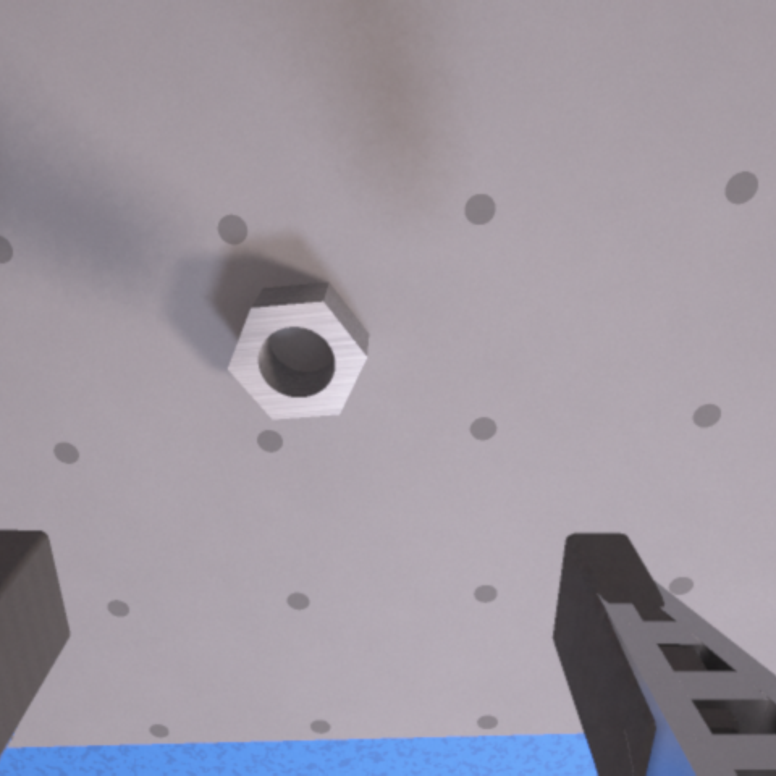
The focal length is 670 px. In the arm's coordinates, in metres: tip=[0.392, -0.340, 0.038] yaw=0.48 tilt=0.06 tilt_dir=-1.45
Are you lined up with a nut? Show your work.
Nut: at (291, 383)
Where the gripper would land: (341, 388)
Offset right in the image ~ -0.010 m
Offset up in the image ~ 0.005 m
Image right, in the arm's axes = (cos(yaw), sin(yaw)) = (cos(0.48), sin(0.48)) = (0.887, 0.462)
Image up, in the arm's axes = (-sin(yaw), cos(yaw)) = (-0.462, 0.887)
Move = offset right * image right + offset up * image up = -0.010 * (0.887, 0.462) + 0.005 * (-0.462, 0.887) = (-0.011, 0.000) m
Goal = tip + move = (0.392, -0.340) + (-0.011, 0.000) = (0.381, -0.340) m
Length of the move = sqrt((-0.011)**2 + 0.000**2) = 0.011 m
Lined up (within 0.02 m)? 0.011 < 0.02, so yes
